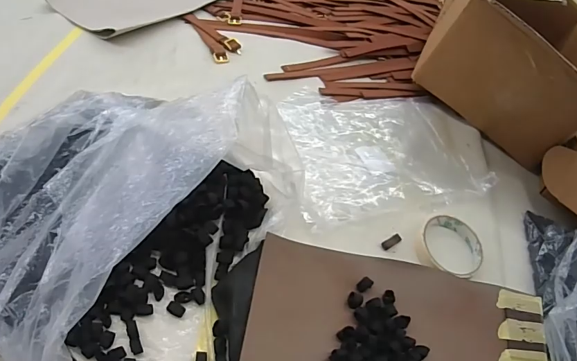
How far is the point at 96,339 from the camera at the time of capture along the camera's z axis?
33.3cm

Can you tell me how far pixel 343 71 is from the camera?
669mm

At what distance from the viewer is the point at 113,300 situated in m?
0.355

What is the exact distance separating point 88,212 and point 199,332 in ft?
0.490

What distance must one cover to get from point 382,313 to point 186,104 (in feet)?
0.870

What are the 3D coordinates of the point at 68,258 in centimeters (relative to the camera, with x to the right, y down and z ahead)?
(-14.6, 4.8, 25.5)

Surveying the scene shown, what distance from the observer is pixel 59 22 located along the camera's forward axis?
2.131 feet

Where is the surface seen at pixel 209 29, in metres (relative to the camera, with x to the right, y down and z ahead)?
(-0.125, -0.256, 0.676)

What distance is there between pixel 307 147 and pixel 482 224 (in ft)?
0.796

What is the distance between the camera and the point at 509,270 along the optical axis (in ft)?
1.599

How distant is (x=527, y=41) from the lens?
509 millimetres

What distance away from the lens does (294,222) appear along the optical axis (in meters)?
0.452

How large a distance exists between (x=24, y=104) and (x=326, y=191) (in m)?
0.429

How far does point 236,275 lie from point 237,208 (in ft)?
0.263

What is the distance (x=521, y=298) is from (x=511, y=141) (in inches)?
11.04

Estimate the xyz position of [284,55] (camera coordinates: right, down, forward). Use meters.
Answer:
(-0.003, -0.198, 0.658)

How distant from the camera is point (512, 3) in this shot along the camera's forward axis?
0.684m

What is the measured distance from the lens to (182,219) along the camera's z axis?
0.407 metres
